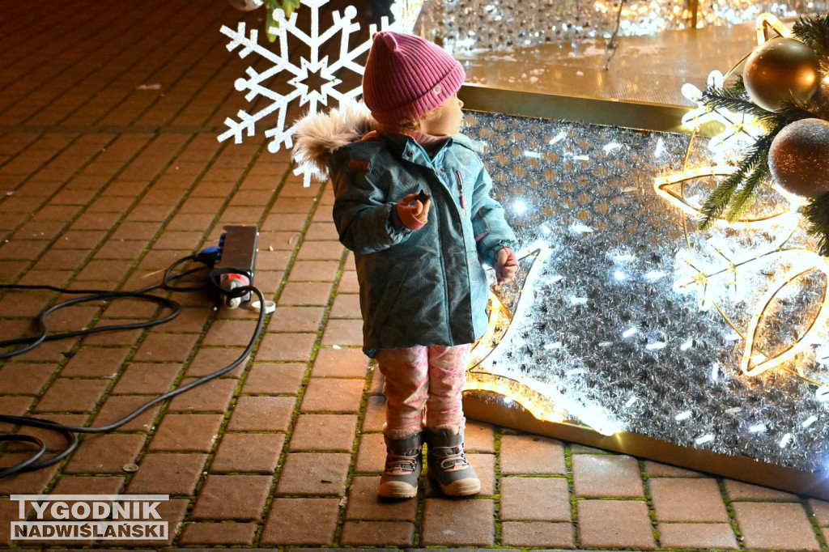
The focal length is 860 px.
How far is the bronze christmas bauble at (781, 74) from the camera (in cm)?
203.3
